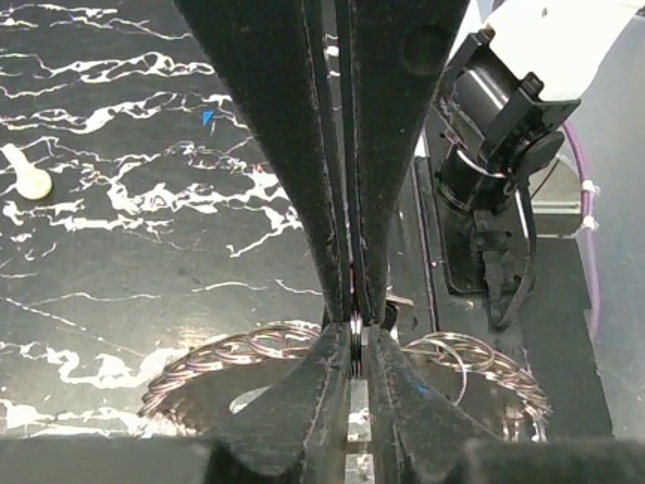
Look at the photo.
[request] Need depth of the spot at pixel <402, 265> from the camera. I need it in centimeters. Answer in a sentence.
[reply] The spot at pixel <402, 265> sits 46 centimeters from the camera.
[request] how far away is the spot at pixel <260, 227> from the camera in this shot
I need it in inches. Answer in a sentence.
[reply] The spot at pixel <260, 227> has a depth from the camera of 18 inches.
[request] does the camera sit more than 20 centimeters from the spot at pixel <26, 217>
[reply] yep
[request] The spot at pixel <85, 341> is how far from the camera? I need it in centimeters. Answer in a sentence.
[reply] Seen from the camera, the spot at pixel <85, 341> lies at a depth of 41 centimeters.
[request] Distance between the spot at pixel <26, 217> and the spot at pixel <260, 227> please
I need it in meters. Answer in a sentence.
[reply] Between the spot at pixel <26, 217> and the spot at pixel <260, 227>, the distance is 0.18 meters.
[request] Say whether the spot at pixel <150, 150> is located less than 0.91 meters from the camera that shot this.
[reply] yep
